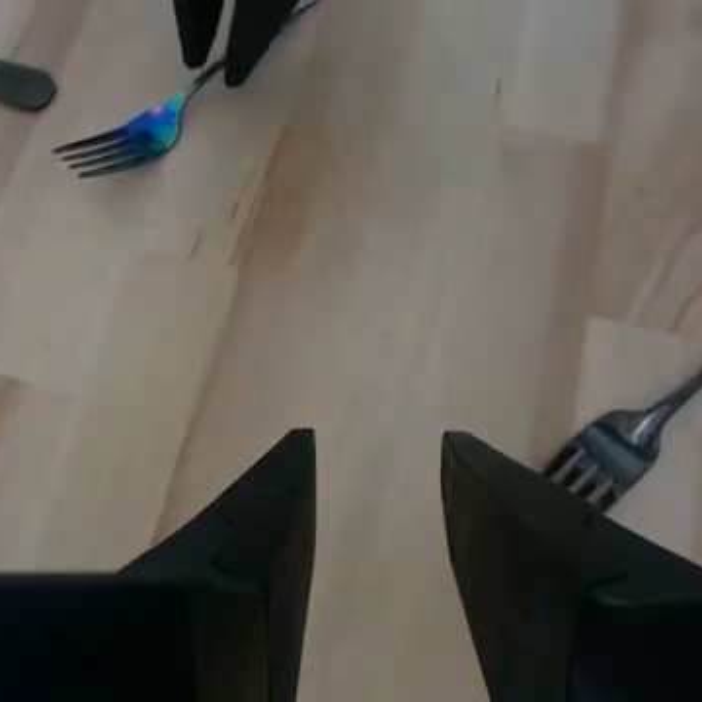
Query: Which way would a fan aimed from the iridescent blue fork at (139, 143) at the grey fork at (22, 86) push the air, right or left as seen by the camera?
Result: Left.
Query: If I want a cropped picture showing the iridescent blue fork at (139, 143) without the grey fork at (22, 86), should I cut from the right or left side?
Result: Left.
